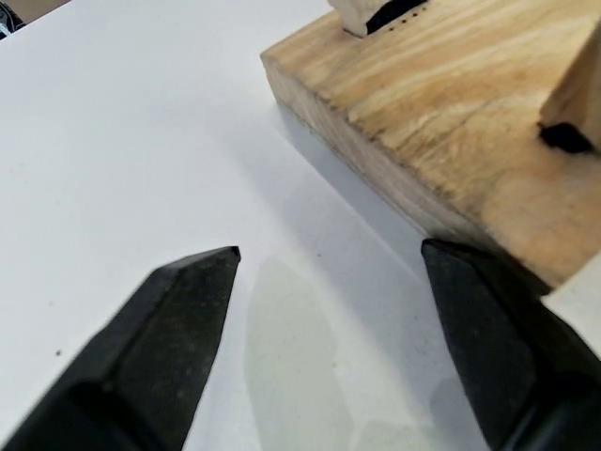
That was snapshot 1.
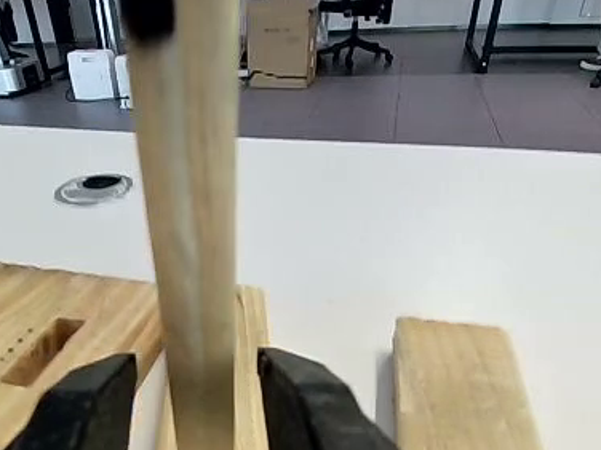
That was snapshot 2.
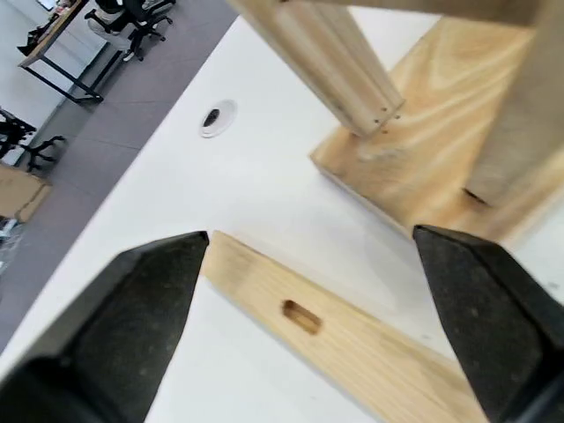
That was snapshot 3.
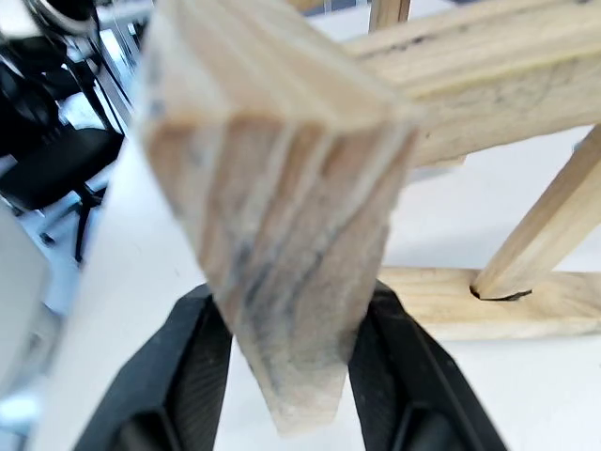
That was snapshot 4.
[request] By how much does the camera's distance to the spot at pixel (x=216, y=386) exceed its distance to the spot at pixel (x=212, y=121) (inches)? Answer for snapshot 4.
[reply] 1.1
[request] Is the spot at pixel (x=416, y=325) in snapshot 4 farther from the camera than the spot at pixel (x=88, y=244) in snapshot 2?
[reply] no
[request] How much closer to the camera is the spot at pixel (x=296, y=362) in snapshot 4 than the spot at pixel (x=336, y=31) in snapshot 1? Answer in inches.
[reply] 2.4
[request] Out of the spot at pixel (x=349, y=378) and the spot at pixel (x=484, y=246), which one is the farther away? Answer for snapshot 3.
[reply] spot at pixel (x=349, y=378)
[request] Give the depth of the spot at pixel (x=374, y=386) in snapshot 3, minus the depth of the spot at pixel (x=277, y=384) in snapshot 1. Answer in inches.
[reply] 1.7
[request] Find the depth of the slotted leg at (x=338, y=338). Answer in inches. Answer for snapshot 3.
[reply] 6.1
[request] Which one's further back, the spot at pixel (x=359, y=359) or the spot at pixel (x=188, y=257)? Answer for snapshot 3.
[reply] spot at pixel (x=359, y=359)
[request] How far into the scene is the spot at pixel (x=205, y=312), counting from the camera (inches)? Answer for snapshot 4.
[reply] 2.7
